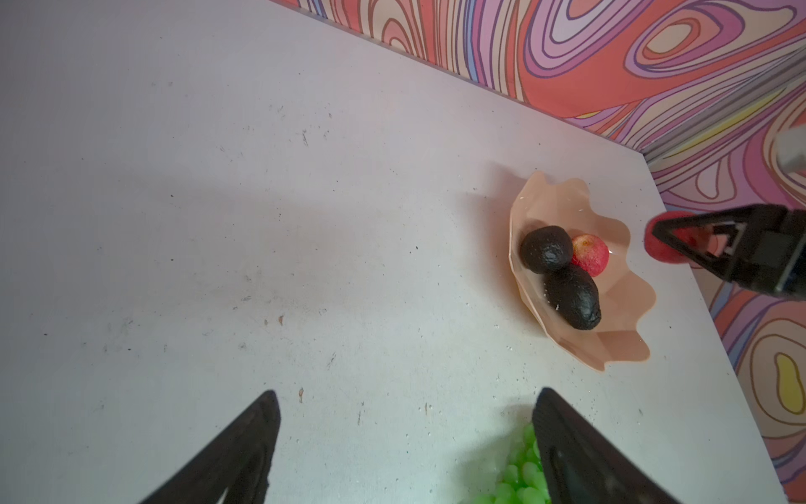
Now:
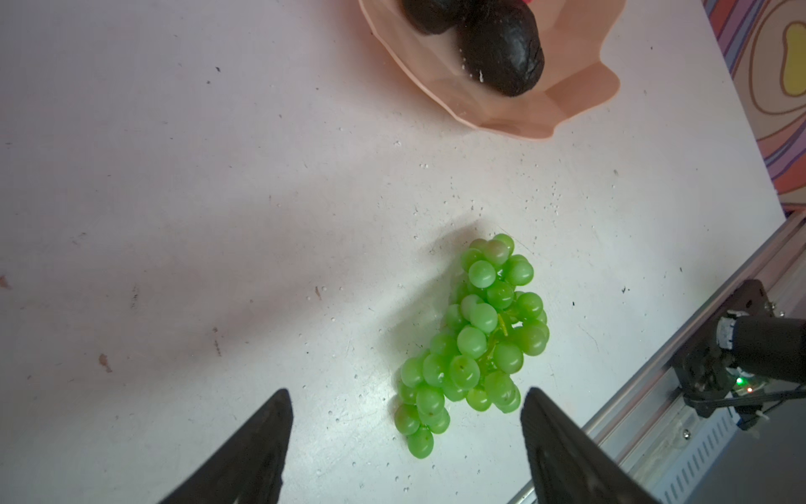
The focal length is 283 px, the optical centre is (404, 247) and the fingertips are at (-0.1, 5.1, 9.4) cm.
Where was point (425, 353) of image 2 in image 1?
[491, 497]
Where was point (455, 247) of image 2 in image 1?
[518, 418]
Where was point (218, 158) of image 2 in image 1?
[400, 295]
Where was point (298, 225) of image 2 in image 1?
[428, 354]
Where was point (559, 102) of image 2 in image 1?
[607, 346]
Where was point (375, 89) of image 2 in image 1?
[491, 288]
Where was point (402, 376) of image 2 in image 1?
out of view
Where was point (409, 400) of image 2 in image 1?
out of view
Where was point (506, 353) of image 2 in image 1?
out of view
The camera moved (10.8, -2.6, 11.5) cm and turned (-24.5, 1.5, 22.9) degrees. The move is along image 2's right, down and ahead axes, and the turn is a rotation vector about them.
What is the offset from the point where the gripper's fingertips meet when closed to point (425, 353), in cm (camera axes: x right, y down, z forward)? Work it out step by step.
Same point in image 1: (491, 497)
Lens distortion: small
Without the rotation = (491, 497) rotated by (24.5, -1.5, -22.9) degrees = (518, 297)
Parallax in x = 518 − 425 = 93 px
Pixels from centre = 518 − 404 = 114 px
Depth = (focal length × move right − pixels from centre × move ahead) / parallax = (283 × 10.8 − 114 × 11.5) / 93 = (3056.4 − 1311) / 93 = 1745.4 / 93 = 18.8 cm
Right of the camera ≈ 1.4 cm
Down from the camera ≈ 6.6 cm
From the fingertips = (right, down, depth) − fingertips = (1.4, 6.6, 18.8) − (-0.1, 5.1, 9.4) = (1.5, 1.5, 9.4) cm
Would the fingertips close on that exact spot? no
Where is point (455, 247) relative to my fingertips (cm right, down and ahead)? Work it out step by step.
Same point in image 1: (518, 418)
Lens distortion: small
Without the rotation = (518, 418) rotated by (24.5, -1.5, -22.9) degrees = (526, 235)
Parallax in x = 526 − 455 = 71 px
Pixels from centre = 526 − 404 = 122 px
Depth = (focal length × move right − pixels from centre × move ahead) / parallax = (283 × 10.8 − 122 × 11.5) / 71 = (3056.4 − 1403) / 71 = 1653.4 / 71 = 23.3 cm
Right of the camera = (x − centre x) × depth / focal length = (455 − 404) × 23.3 / 283 = 4.2 cm
Down from the camera = (y − centre y) × depth / focal length = (247 − 247) × 23.3 / 283 = 0.0 cm
From the fingertips = (right, down, depth) − fingertips = (4.2, 0.0, 23.3) − (-0.1, 5.1, 9.4) = (4.3, -5.1, 13.9) cm
Would the fingertips close on that exact spot? no
